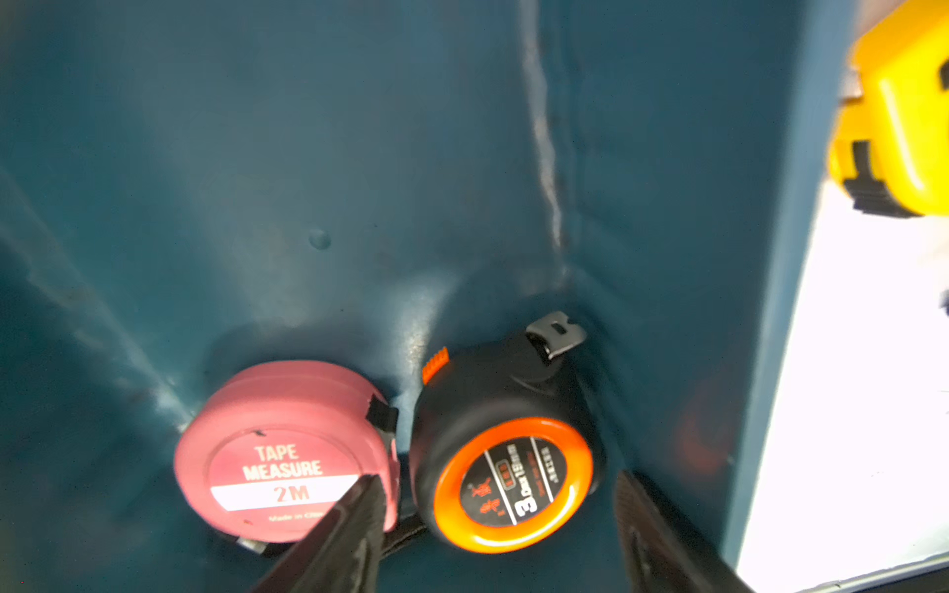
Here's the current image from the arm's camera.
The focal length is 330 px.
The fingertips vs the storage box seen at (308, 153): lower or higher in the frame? lower
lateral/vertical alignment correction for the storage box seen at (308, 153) 4.4 cm to the left, then 8.1 cm up
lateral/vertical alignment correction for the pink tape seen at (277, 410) 5.7 cm to the left, then 2.2 cm up
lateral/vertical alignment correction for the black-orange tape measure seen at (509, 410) 0.5 cm to the right, then 2.6 cm up
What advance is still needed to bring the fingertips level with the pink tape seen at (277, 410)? 0.5 cm
